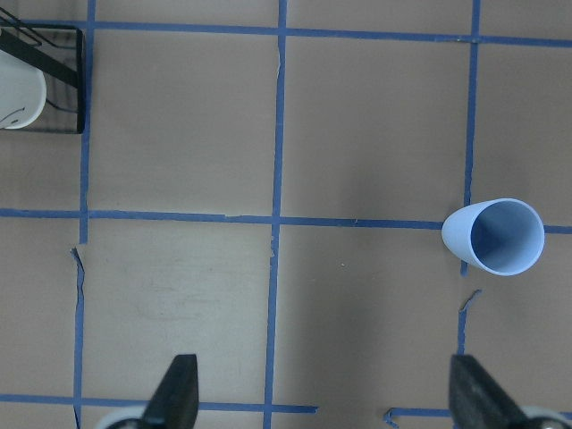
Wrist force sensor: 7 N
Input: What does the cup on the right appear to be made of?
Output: It appears to be made of smooth plastic.
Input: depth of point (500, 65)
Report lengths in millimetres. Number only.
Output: 523
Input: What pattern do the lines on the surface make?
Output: A grid of rectangles
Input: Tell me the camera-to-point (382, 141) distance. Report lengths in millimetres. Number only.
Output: 523
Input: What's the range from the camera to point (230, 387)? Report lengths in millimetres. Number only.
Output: 525
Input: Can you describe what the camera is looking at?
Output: The camera looks down on a flat, grey-brown surface divided up by strips of blue tape. A pale blue cup lies on its side at the right, and a dark rack holding something white is in the top left corner. Dark, blurry gripper fingers show at the bottom edge.
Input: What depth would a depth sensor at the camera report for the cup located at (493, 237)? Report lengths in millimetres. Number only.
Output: 503
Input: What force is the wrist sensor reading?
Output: 7 N
